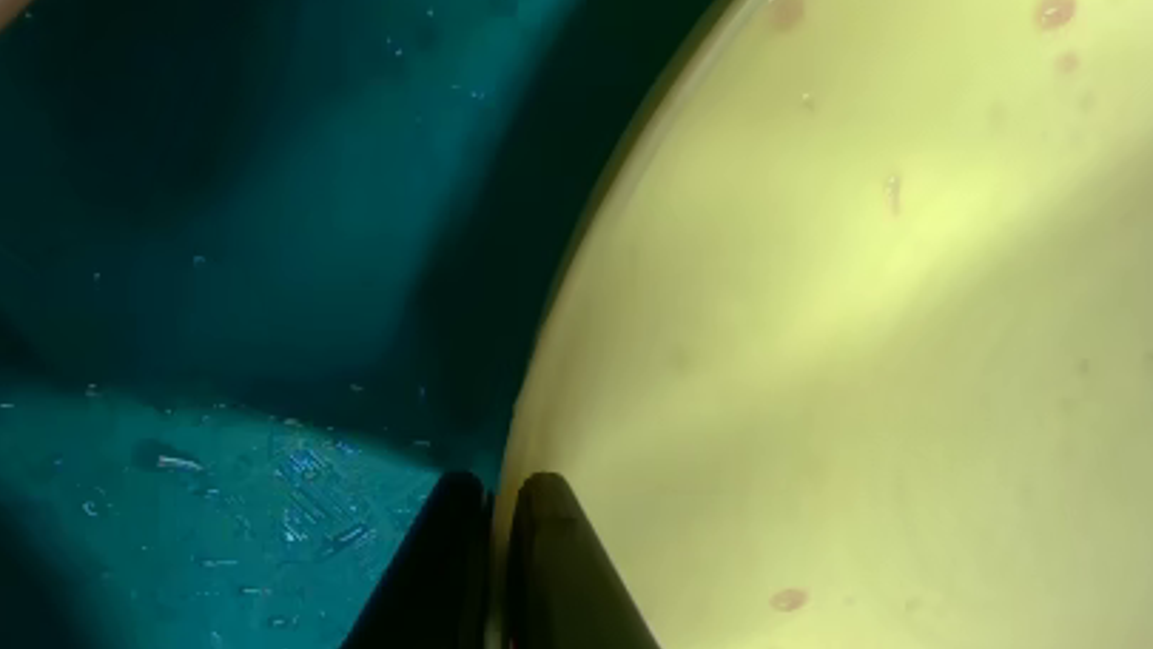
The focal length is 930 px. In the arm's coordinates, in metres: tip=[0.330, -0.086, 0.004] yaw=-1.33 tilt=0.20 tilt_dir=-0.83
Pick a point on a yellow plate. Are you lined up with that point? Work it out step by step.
Yellow plate: at (960, 414)
Spot straight below the gripper: (477, 464)
Gap right in the picture ≈ 0.057 m
Gap up in the picture ≈ 0.002 m
Picture right, in the arm's axes = (cos(yaw), sin(yaw)) = (cos(-1.33), sin(-1.33)) = (0.238, -0.971)
Picture up, in the arm's axes = (-sin(yaw), cos(yaw)) = (0.971, 0.238)
Move = gap right × picture right + gap up × picture up = 0.057 × (0.238, -0.971) + 0.002 × (0.971, 0.238) = (0.016, -0.055) m
New position = tip + move = (0.330, -0.086) + (0.016, -0.055) = (0.346, -0.141) m
Distance to move = √(0.016² + (-0.055)²) = 0.057 m
Lined up (within 0.02 m)? 0.057 ≥ 0.02, so no
